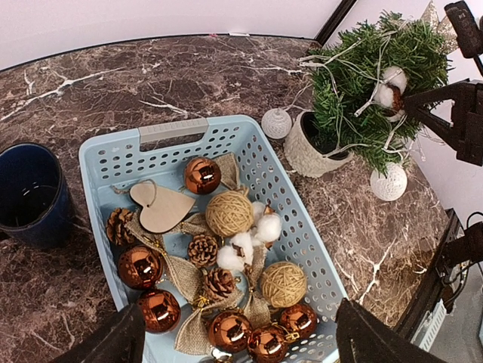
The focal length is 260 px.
<question>Please say which is closer to the gripper's fingertips: the dark cup at [34, 192] or the bigger pinecone at [219, 280].</question>
<answer>the bigger pinecone</answer>
<question>As seen in the frame, should the blue basket at [113, 159] be carried up or down to reach the brown cloth ribbon at [255, 310]?</question>
<answer>down</answer>
<question>right or left: where does the little pinecone at [204, 246] have to go to get to the blue basket at [113, 159]?</question>
<answer>left</answer>
<question>Are the fingertips left or right of the brown cloth ribbon at [255, 310] from this viewpoint?</question>
<answer>left</answer>
<question>The little pinecone at [204, 246] won't move. To reach it, does the brown cloth ribbon at [255, 310] go up or down in the image?</question>
<answer>up</answer>
